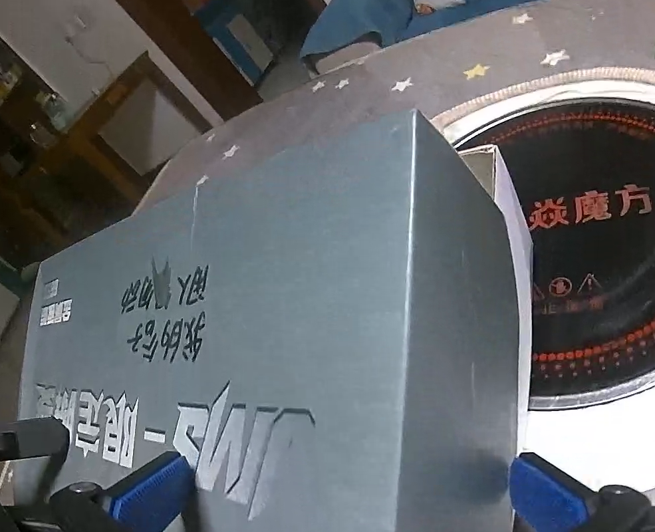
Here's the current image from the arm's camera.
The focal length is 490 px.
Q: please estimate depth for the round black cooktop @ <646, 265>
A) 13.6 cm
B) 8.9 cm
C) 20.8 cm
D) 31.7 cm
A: C) 20.8 cm
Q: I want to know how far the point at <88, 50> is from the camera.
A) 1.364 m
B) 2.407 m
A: B) 2.407 m
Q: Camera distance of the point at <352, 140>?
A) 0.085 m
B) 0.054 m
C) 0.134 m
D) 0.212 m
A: C) 0.134 m
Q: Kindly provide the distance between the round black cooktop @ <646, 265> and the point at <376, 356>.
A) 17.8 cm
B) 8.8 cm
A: A) 17.8 cm
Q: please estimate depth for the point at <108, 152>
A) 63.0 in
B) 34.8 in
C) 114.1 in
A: C) 114.1 in
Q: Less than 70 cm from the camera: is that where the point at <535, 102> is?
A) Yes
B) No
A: A) Yes
